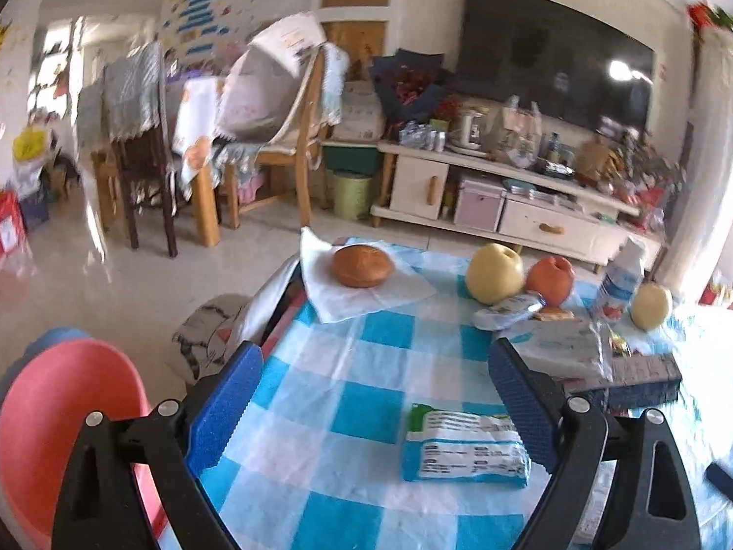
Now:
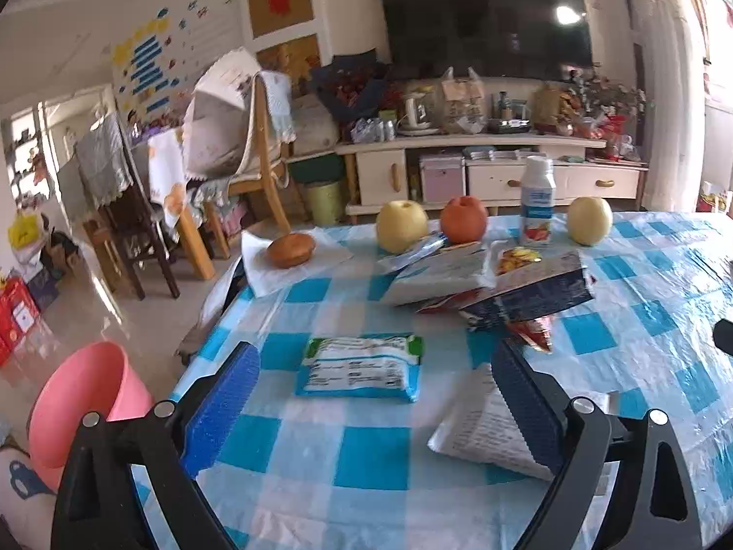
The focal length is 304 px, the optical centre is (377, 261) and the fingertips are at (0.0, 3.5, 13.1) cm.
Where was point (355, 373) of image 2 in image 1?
[481, 461]
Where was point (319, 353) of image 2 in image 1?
[433, 430]
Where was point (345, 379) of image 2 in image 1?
[469, 467]
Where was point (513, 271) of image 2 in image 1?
[614, 361]
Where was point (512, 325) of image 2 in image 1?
[608, 415]
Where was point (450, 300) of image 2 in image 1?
[560, 381]
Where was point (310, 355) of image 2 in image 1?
[415, 427]
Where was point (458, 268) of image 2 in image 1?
[572, 348]
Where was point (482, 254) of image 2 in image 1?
[593, 337]
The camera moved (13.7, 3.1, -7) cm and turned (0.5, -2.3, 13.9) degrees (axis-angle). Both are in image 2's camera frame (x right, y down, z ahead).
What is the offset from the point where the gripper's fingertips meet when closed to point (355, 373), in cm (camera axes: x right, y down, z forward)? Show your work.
Match in image 1: (481, 461)
Lens distortion: too large to triangulate
Depth ≈ 24.7 cm
Right of the camera ≈ -1.9 cm
Down from the camera ≈ 9.6 cm
From the fingertips = (right, down, depth) - fingertips = (-1.9, 9.6, 24.7) - (0.0, 3.5, 13.1) = (-1.9, 6.1, 11.6) cm
Between the fingers? no
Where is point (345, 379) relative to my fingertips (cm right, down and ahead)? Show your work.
Match in image 1: (469, 467)
Lens distortion: too large to triangulate
Depth ≈ 24.5 cm
Right of the camera ≈ -2.8 cm
Down from the camera ≈ 10.1 cm
From the fingertips = (right, down, depth) - fingertips = (-2.8, 10.1, 24.5) - (0.0, 3.5, 13.1) = (-2.8, 6.6, 11.4) cm
Between the fingers? no
